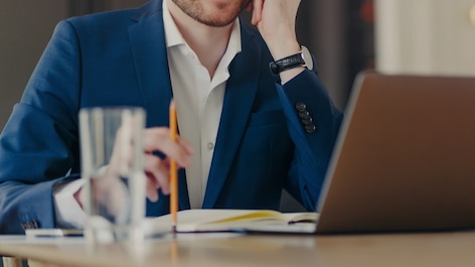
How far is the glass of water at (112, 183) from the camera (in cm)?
146.4
